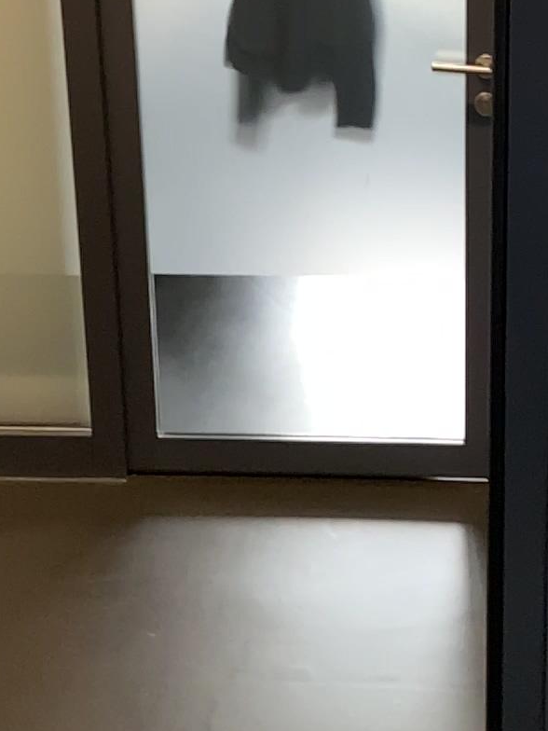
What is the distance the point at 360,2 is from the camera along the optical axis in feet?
10.7

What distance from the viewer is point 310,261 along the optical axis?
11.5ft

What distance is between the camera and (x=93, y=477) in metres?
3.72

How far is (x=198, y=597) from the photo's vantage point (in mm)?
3162

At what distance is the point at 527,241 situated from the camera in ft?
4.64

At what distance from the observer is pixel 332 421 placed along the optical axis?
3.84 m

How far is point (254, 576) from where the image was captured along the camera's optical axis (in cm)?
324

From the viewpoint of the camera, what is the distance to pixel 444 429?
366 cm

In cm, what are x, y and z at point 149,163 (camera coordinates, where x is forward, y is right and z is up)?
(344, -29, 47)

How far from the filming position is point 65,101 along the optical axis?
3.45 meters
